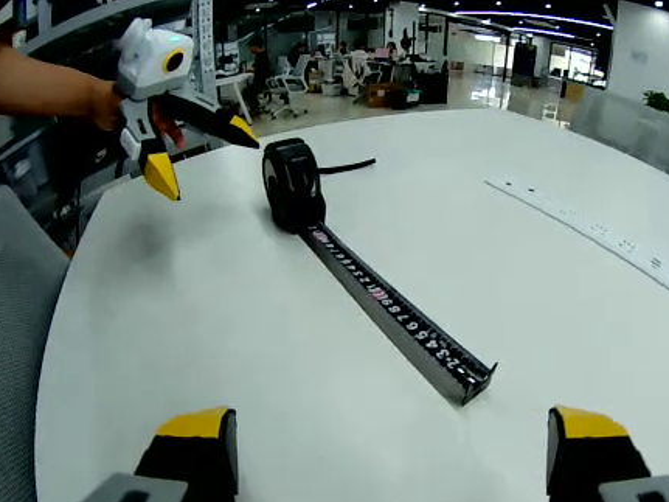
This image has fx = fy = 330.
How far off is the spot at (x=246, y=154) from whoever took this picture? [m] Answer: 0.59
How far off is the spot at (x=511, y=11) from whoever took this picture? [m] Answer: 4.52
How far off is the spot at (x=377, y=6) from whoever took this picture? [m] Answer: 5.15
How far off is the spot at (x=638, y=72) from whoever took this picture? [m] Answer: 2.73
How far off is the spot at (x=457, y=400) from whoever took this picture? [m] Answer: 0.17
How far off is the spot at (x=377, y=55) from whoever took this picture? [m] Answer: 4.68
